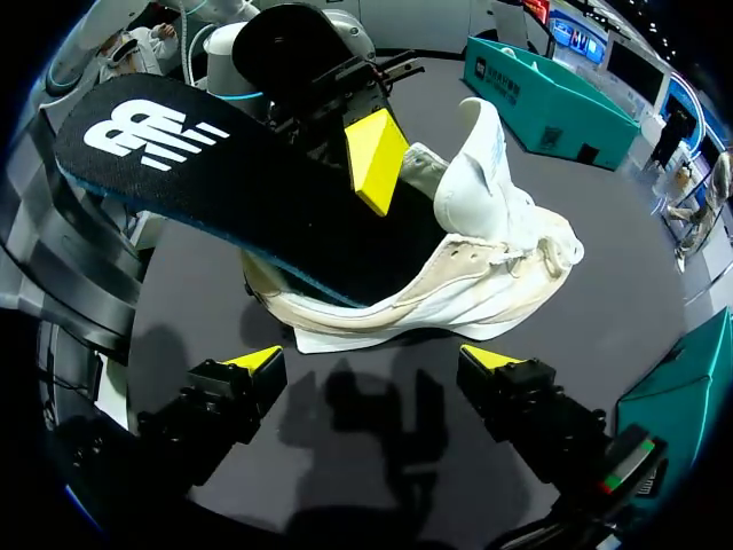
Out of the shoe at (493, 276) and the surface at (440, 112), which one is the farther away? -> The surface at (440, 112).
